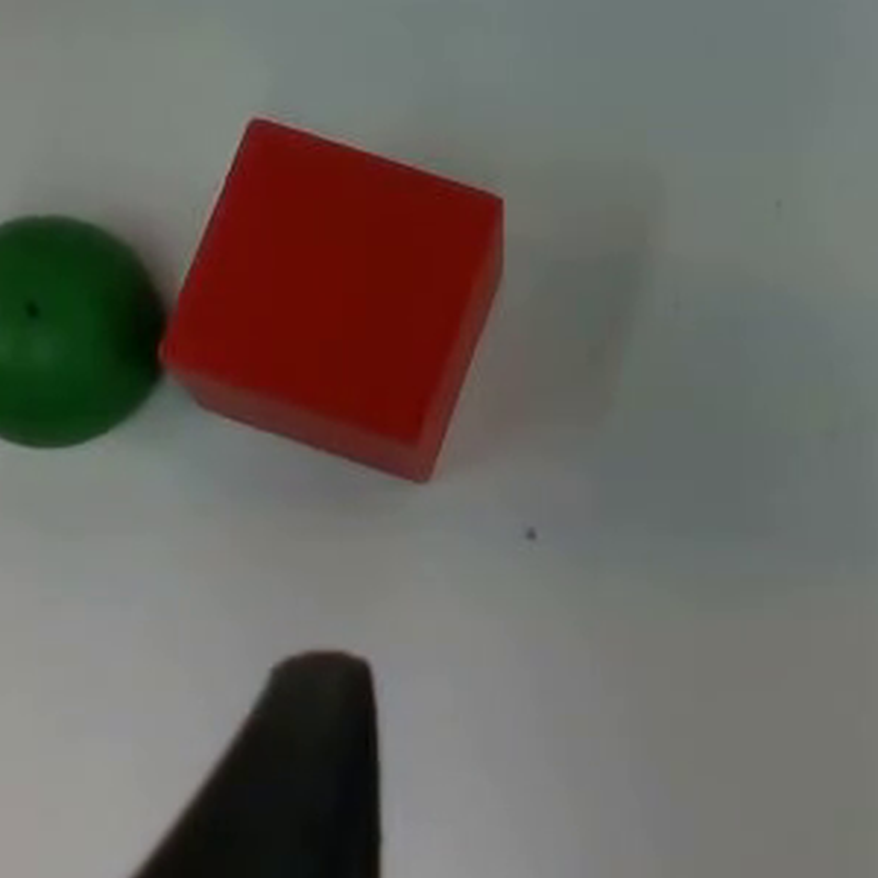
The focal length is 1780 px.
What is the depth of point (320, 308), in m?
0.32
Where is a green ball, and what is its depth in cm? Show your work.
Position in the image: (45, 320)
Edges: (46, 218), (46, 446)
Size in the image = 446 − 218 = 228 px
True size ≈ 4.3 cm
Distance = focal length × true size / size in the image = 1780 × 4.3 / 228 = 33.6 cm
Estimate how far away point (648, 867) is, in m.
0.34
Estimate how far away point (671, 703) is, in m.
0.35
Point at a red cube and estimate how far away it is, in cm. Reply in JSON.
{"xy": [338, 288], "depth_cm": 31.8}
